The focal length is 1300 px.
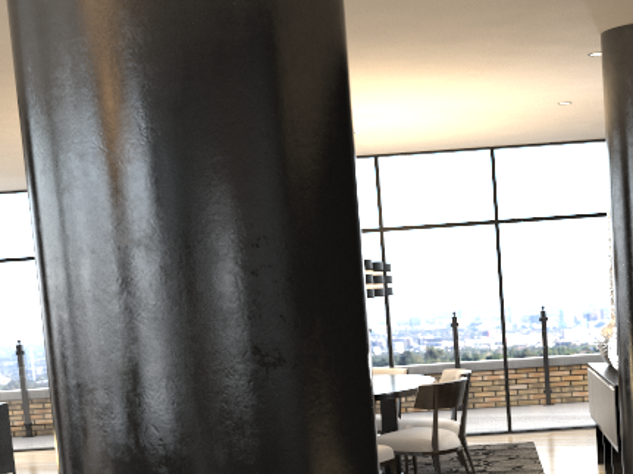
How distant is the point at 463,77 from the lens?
8.23m

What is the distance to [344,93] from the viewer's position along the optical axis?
3680 mm

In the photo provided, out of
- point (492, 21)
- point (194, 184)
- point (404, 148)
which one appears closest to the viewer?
point (194, 184)

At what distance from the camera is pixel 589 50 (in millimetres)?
7499

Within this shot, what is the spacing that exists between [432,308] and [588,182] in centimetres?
190

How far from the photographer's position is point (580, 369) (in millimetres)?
12267

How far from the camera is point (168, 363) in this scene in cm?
337

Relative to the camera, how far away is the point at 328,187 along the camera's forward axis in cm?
357

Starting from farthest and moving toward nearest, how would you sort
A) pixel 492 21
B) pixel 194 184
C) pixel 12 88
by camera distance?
pixel 12 88 > pixel 492 21 > pixel 194 184

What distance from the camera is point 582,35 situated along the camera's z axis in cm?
704

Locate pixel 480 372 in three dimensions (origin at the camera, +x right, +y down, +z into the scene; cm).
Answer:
(157, 128, 1241)

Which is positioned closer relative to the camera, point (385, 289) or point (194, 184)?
point (194, 184)

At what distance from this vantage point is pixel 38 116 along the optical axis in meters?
3.48

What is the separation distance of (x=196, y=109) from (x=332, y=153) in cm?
40

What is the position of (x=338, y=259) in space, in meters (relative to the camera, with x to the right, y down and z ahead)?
(0.06, 0.06, 3.58)

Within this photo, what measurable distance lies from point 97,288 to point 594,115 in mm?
7652

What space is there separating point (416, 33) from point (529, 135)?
5107mm

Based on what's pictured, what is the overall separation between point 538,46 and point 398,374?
396 centimetres

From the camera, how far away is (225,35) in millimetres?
3444

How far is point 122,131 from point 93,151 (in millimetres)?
91

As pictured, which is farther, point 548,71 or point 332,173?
point 548,71

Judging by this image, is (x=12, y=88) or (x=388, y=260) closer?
(x=12, y=88)

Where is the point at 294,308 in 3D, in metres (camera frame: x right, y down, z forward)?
(-0.06, 0.19, 3.47)
